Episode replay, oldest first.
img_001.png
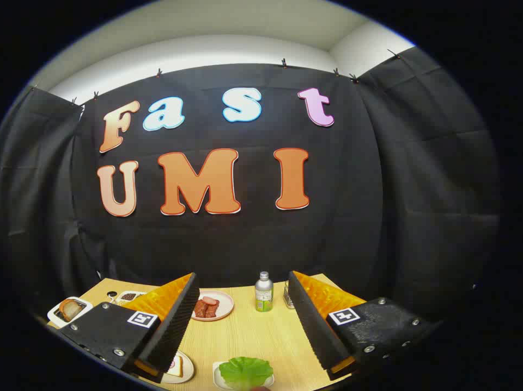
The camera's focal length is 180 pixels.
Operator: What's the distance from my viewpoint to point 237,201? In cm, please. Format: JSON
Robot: {"answer_cm": 77.3}
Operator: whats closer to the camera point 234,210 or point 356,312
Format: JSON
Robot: {"answer": "point 356,312"}
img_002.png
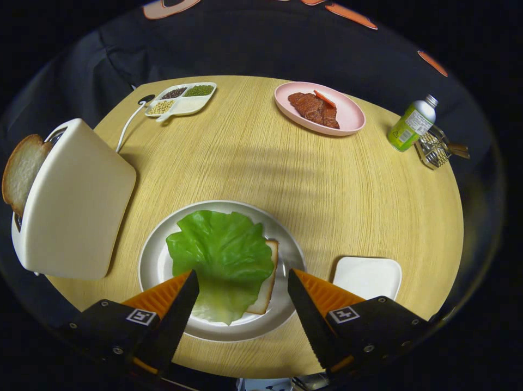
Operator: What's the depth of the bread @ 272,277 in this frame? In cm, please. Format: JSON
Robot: {"answer_cm": 18.7}
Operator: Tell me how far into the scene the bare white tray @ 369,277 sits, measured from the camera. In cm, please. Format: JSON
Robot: {"answer_cm": 19.9}
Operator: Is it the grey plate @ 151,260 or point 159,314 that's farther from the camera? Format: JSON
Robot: {"answer": "grey plate @ 151,260"}
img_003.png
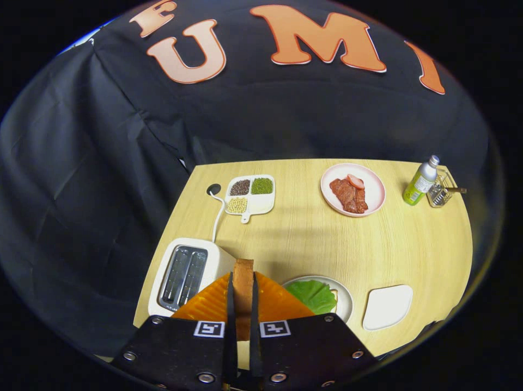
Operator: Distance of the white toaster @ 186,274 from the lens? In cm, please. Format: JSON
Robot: {"answer_cm": 27.5}
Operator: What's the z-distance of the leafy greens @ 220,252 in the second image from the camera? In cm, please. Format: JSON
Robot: {"answer_cm": 18.1}
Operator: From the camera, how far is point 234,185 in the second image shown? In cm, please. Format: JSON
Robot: {"answer_cm": 25.9}
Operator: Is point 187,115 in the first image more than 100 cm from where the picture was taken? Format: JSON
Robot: {"answer": false}
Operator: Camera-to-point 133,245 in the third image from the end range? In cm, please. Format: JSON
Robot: {"answer_cm": 75.3}
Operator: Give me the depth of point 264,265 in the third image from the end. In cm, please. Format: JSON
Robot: {"answer_cm": 79.5}
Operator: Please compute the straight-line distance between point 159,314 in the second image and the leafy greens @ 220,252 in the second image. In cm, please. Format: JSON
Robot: {"answer_cm": 11.6}
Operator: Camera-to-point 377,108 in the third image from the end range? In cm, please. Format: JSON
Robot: {"answer_cm": 69.8}
